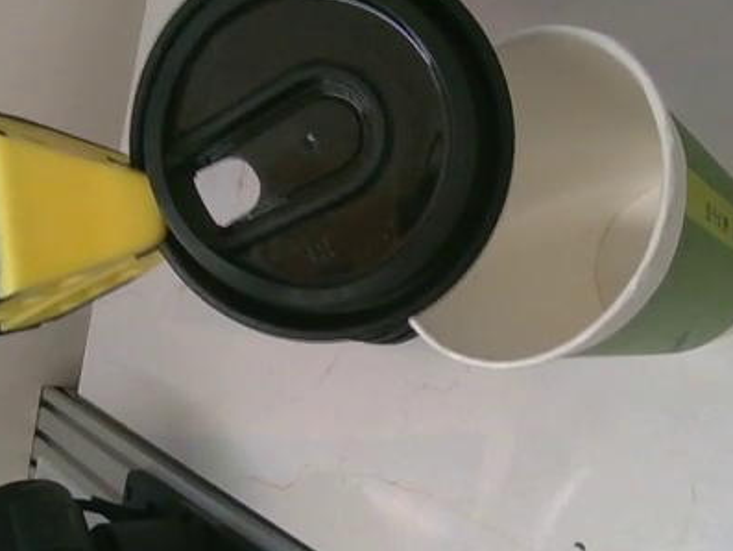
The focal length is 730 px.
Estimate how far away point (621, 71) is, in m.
0.175
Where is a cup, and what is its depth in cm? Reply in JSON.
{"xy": [624, 248], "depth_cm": 27.6}
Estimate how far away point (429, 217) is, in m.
0.148
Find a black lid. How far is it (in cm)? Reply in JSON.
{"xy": [324, 67], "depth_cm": 15.4}
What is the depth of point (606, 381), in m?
0.278
